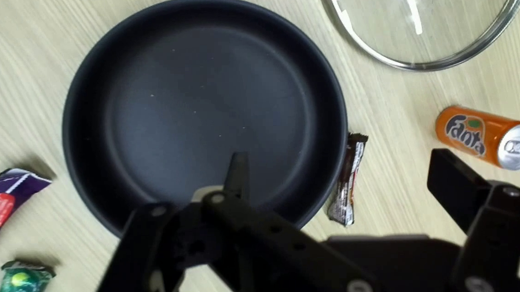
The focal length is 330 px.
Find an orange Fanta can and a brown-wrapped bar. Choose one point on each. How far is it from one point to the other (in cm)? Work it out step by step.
Orange Fanta can: at (466, 131), depth ≈ 40.2 cm
Brown-wrapped bar: at (348, 184), depth ≈ 42.1 cm
Gap across the image ≈ 15.3 cm
Depth gap = 42.1 - 40.2 = 1.9 cm
Total distance = sqrt(gap across the image^2 + depth gap^2) = sqrt(15.3^2 + 1.9^2) = 15.4 cm
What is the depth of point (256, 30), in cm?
35.3
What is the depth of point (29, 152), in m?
0.356
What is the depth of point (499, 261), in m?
0.075
